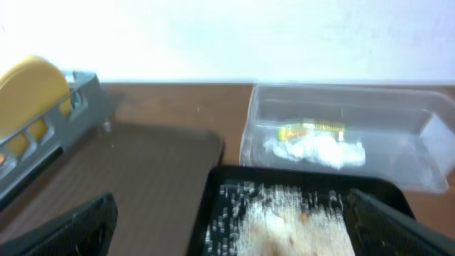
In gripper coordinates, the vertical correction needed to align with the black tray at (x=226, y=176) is 15.8 cm down.
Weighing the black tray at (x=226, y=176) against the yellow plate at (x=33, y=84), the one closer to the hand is the black tray.
